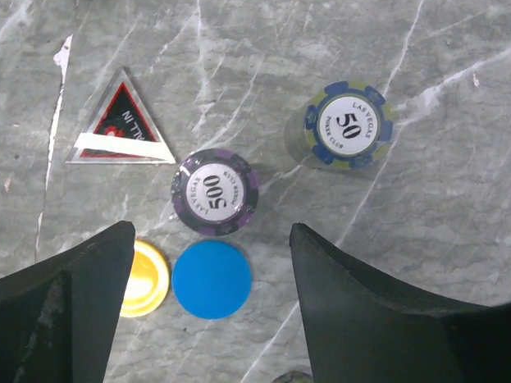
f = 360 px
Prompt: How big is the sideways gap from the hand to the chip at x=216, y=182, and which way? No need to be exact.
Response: right 2 millimetres

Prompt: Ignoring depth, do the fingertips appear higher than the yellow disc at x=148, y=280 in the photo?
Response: yes

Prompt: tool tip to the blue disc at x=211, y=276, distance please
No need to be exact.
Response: 84 millimetres

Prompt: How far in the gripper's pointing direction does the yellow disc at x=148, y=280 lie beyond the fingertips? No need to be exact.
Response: 17 millimetres

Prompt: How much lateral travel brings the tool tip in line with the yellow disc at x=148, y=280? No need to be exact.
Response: left 42 millimetres

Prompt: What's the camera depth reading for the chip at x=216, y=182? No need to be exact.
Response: 161 millimetres

